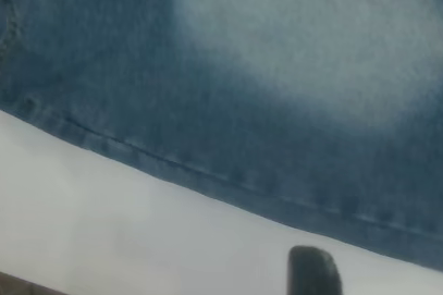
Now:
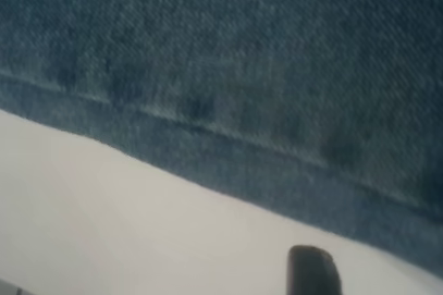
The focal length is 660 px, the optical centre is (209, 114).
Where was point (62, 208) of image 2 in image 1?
[268, 289]
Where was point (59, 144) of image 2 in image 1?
[274, 250]
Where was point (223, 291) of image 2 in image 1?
out of view
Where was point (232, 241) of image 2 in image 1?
out of view
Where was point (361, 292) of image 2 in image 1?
out of view
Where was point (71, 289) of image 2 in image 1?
out of view
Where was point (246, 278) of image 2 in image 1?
out of view
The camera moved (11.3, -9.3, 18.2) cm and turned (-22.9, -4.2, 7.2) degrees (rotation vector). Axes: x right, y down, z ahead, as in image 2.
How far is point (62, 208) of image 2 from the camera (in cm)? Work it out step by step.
Same point in image 1: (268, 289)
Lens distortion: small
Corrected for the turn = (268, 289) rotated by (22.9, 4.2, -7.2) degrees = (321, 10)
Disparity in x = 321 - 62 = 259 px
Pixels from centre = 321 - 209 = 112 px
Depth = (focal length × move right - pixels from centre × move ahead) / disparity = (660 × 11.3 - 112 × 18.2) / 259 = (7458 - 2038.4) / 259 = 5419.6 / 259 = 20.9 cm
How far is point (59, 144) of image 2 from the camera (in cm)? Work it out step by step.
Same point in image 1: (274, 250)
Lens distortion: small
Corrected for the turn = (274, 250) rotated by (22.9, 4.2, -7.2) degrees = (324, -29)
Disparity in x = 324 - 59 = 265 px
Pixels from centre = 324 - 209 = 115 px
Depth = (focal length × move right - pixels from centre × move ahead) / disparity = (660 × 11.3 - 115 × 18.2) / 265 = (7458 - 2093) / 265 = 5365 / 265 = 20.2 cm
